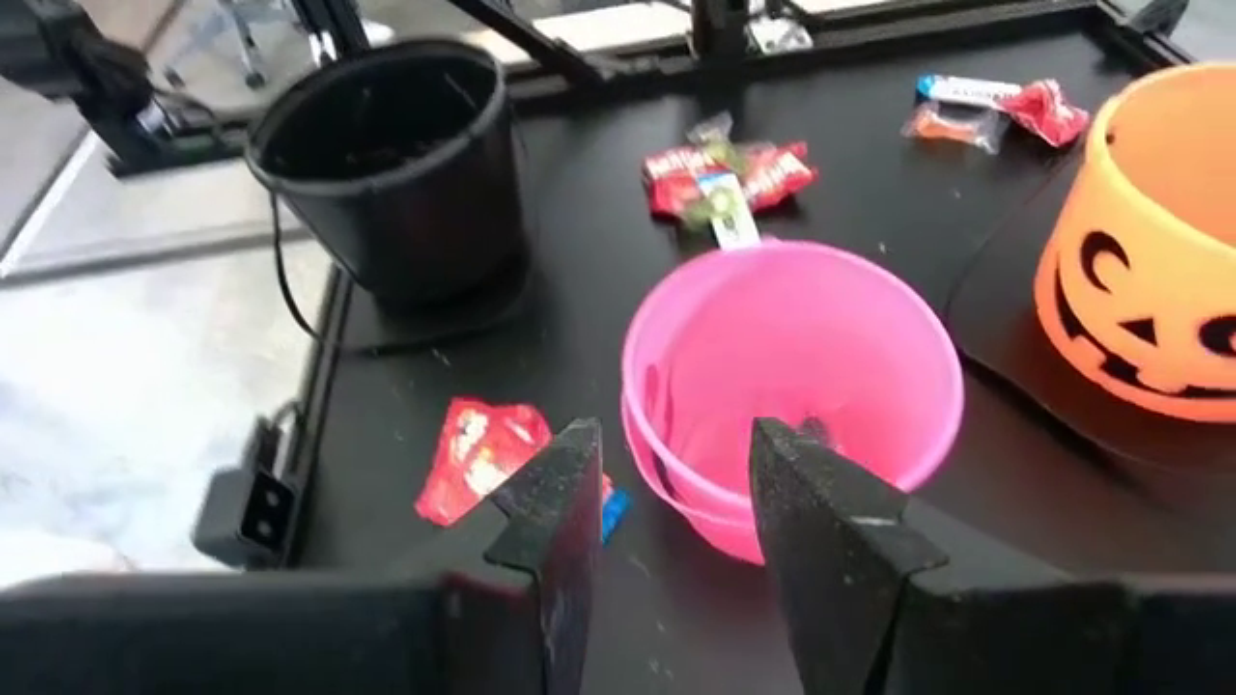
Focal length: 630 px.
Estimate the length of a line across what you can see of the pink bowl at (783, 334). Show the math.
Actual size ≈ 15.0 cm
Opposite edges: (634, 456), (931, 312)
Apparent size = sqrt((931 - 634)^2 + (456 - 312)^2) = 330 px
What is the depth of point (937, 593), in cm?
5.6
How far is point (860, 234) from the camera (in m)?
0.477
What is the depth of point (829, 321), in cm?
33.7
